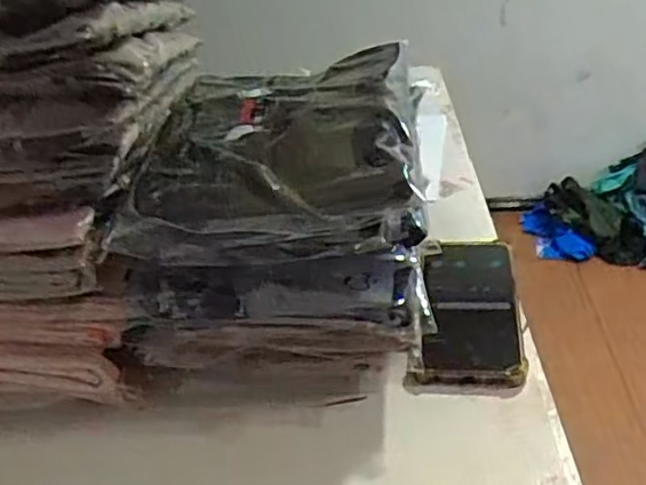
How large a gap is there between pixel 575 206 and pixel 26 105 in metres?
1.920

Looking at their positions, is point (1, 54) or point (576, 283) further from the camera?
point (576, 283)

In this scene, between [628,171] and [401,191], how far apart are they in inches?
72.65

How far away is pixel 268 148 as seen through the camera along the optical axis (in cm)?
44.6

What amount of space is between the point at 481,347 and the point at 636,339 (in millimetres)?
1472

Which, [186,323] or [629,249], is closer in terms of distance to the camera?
[186,323]

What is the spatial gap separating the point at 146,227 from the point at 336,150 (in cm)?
12.4

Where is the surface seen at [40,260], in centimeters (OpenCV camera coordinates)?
(-18.0, 1.1, 44.0)

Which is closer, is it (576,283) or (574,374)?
(574,374)

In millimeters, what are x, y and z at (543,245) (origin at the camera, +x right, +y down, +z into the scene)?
(659, 8, 2059)

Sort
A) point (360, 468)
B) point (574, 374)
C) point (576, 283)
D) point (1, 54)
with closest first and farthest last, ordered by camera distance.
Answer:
1. point (1, 54)
2. point (360, 468)
3. point (574, 374)
4. point (576, 283)

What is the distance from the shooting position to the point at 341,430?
1.511 ft

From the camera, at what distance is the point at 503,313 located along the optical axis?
1.734 ft

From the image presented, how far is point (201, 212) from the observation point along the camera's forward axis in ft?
1.373

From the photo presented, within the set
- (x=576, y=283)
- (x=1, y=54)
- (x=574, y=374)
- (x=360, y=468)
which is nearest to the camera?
(x=1, y=54)

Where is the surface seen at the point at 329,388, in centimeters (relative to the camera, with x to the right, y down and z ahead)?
(0.5, 10.1, 47.8)

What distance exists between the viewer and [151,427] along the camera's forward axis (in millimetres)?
480

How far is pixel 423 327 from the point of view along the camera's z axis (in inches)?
17.30

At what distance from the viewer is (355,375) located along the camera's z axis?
0.475m

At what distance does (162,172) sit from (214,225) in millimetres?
58

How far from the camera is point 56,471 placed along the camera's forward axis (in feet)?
1.489

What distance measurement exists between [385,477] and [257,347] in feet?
0.379

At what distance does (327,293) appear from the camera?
1.400 feet
